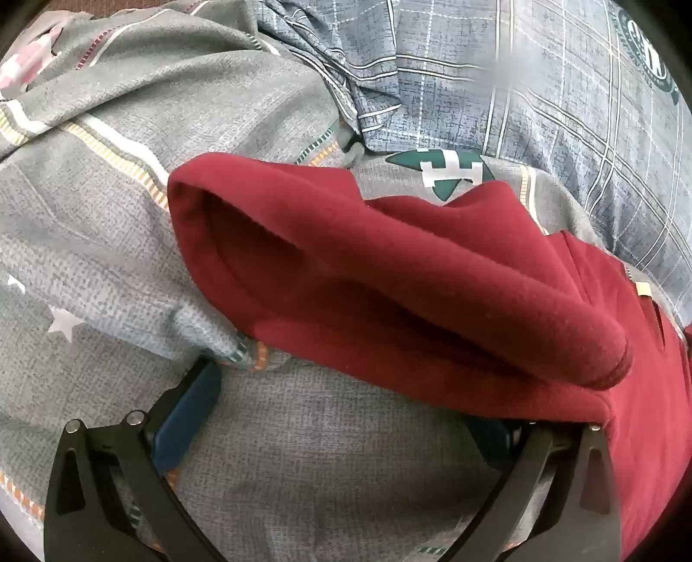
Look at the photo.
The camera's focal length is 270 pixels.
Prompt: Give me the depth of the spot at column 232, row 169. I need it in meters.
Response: 0.073 m.

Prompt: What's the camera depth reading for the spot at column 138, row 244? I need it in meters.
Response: 0.085 m.

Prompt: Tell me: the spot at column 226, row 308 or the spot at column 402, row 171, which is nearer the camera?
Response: The spot at column 226, row 308.

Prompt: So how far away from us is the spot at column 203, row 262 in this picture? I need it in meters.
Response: 0.096 m.

